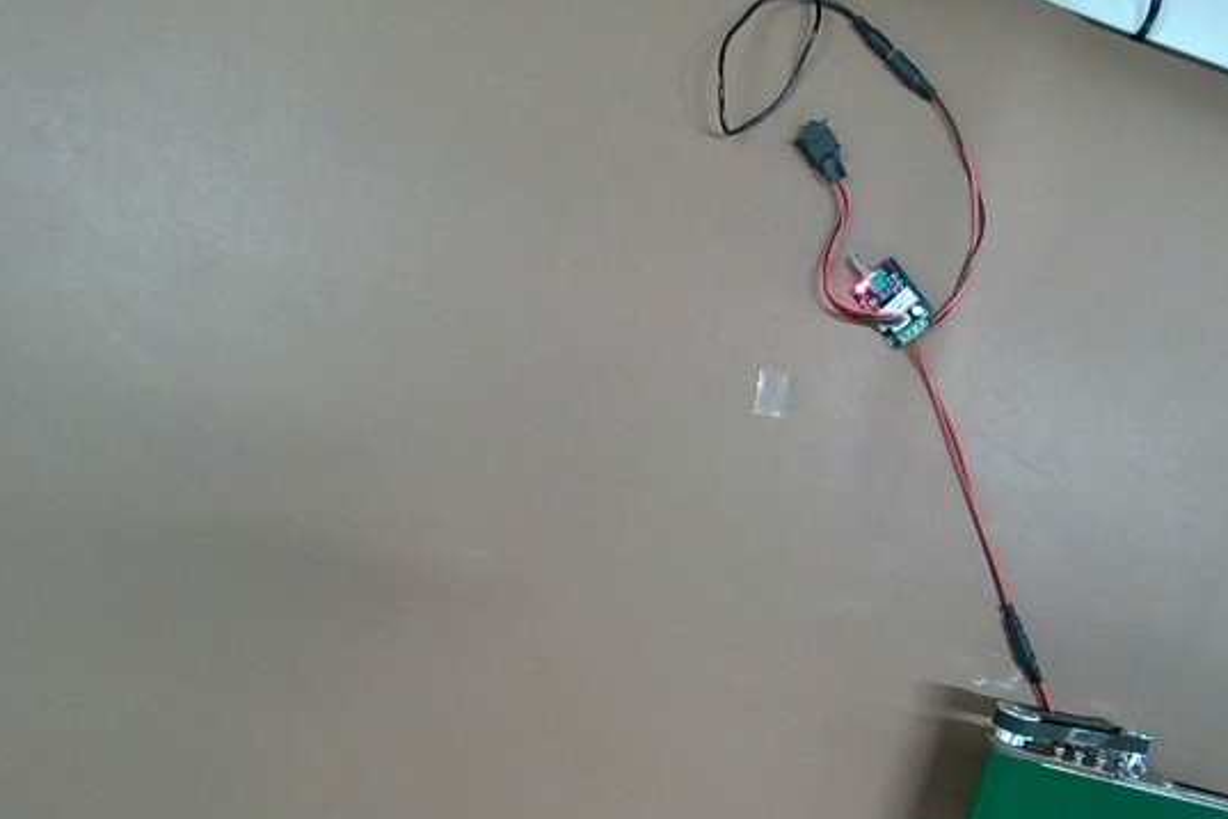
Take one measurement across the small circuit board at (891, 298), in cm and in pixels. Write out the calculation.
Physical size ≈ 5.9 cm
Opposite edges: (864, 260), (917, 335)
Size in the image = √((917 - 864)² + (335 - 260)²) = 92 px
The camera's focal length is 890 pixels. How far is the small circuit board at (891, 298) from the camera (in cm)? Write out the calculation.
Distance from the camera = focal length · physical size / size in the image = 890 · 5.9 / 92 = 57.1 cm
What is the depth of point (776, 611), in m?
0.599
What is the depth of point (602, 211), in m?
0.557
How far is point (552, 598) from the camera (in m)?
0.587
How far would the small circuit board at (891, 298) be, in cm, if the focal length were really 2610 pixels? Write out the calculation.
Distance from the camera = focal length · physical size / size in the image = 2610 · 5.9 / 92 = 167.4 cm
